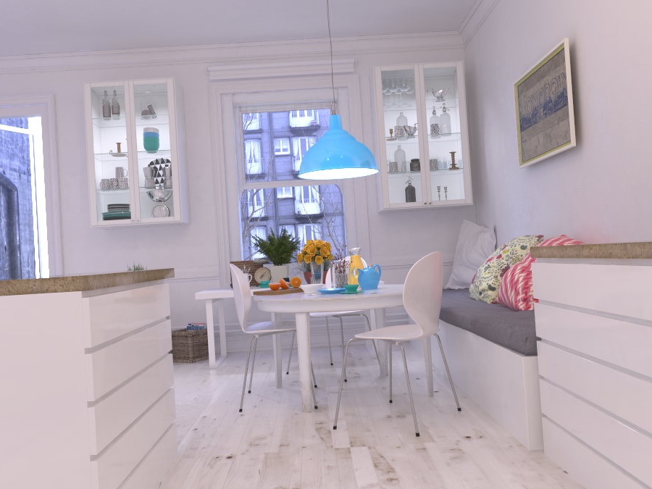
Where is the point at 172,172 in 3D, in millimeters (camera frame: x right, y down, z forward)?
(-1381, -643, 5746)

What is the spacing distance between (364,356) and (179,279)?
197 cm

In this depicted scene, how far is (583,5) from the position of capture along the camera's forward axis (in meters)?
3.58

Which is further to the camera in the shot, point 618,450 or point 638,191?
point 638,191

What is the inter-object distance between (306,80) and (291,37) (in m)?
0.42

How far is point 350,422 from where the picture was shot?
10.8 feet

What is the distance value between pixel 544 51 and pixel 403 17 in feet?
6.07

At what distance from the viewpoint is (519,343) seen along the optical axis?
8.96ft

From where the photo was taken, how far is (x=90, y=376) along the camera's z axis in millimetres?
1869

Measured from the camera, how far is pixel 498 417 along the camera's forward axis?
3.11 metres

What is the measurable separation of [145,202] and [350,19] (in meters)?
2.45

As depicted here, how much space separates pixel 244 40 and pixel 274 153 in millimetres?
1099

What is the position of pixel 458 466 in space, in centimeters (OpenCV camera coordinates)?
(52, 87, 253)

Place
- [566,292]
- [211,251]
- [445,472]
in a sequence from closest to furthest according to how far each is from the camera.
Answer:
1. [566,292]
2. [445,472]
3. [211,251]

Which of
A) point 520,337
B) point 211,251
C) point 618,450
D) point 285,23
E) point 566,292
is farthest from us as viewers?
point 211,251

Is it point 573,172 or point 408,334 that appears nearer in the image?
point 408,334

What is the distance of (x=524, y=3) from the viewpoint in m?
4.52

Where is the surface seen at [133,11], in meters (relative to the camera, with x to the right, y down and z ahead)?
(-1.56, -1.89, 5.19)

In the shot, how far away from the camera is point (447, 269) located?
618cm

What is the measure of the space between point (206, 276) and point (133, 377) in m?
3.81

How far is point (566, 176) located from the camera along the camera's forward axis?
3.97 metres

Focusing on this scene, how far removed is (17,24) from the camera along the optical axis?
5.31m

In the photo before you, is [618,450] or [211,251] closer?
[618,450]
